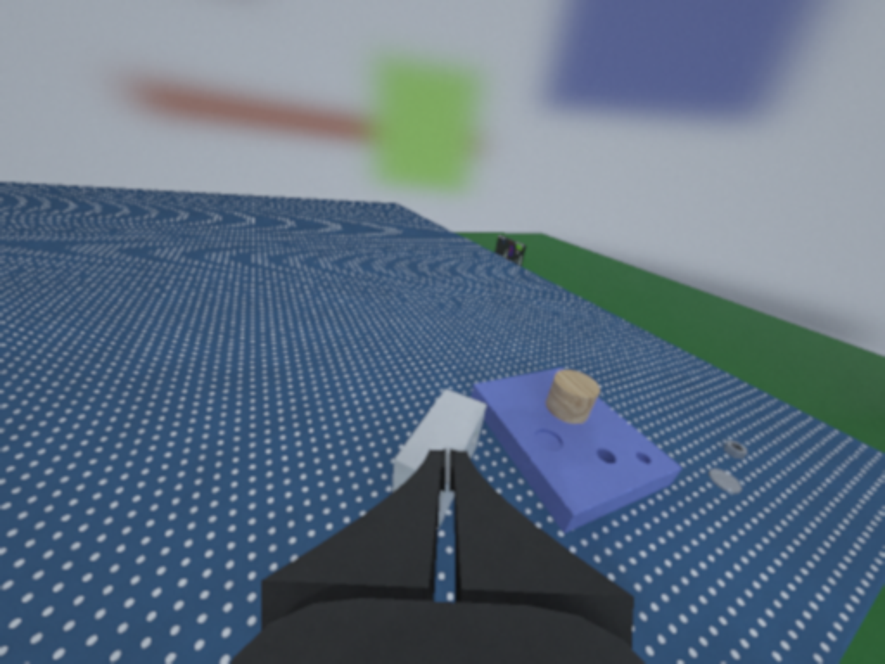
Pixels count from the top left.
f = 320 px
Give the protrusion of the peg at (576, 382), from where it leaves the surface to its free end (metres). about 0.027 meters
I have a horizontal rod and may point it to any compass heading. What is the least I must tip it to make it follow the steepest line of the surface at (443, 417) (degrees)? about 0°
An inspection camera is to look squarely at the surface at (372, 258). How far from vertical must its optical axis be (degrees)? about 0°
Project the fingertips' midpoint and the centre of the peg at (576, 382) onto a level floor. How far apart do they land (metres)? about 0.145 meters
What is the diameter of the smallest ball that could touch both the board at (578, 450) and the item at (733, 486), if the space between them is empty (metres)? about 0.038 meters
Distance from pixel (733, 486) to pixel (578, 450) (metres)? about 0.125 meters
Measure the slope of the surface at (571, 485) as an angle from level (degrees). about 0°
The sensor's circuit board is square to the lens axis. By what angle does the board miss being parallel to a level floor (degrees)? about 61°
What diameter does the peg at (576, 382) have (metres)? about 0.035 meters
